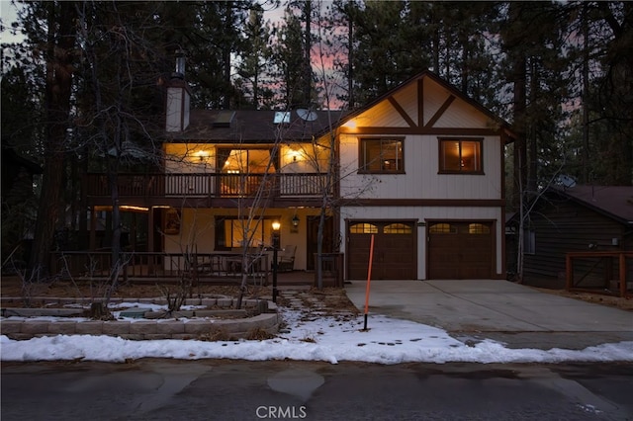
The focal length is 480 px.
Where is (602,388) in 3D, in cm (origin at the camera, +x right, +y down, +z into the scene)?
(334, 208, 564)

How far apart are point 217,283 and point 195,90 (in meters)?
17.9

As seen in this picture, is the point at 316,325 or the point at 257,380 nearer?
the point at 257,380

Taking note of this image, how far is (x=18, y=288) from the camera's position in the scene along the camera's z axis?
13.3 meters

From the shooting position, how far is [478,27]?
1591 cm

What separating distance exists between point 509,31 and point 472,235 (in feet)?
24.1

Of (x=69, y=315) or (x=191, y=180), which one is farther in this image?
(x=191, y=180)

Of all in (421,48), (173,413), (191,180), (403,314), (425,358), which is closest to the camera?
(173,413)

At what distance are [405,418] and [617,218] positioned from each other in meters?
15.6

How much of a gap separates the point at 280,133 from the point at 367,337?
211 inches

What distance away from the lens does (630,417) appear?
4.78 meters

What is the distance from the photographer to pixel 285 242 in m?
19.6

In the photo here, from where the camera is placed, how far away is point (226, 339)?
748cm

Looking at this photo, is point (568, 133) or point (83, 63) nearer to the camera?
point (83, 63)

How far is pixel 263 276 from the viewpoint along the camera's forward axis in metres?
14.7

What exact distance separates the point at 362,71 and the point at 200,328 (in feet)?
70.5

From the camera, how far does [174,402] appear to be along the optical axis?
507cm

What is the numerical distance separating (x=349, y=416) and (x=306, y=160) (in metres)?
13.6

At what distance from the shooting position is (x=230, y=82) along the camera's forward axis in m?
30.4

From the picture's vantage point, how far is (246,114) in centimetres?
2217

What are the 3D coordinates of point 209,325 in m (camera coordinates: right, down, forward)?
(-1.70, 1.82, 7.66)

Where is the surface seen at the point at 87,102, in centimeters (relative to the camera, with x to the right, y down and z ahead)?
(-738, -349, 1559)

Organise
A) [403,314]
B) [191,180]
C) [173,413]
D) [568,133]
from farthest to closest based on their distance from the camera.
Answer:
[568,133], [191,180], [403,314], [173,413]
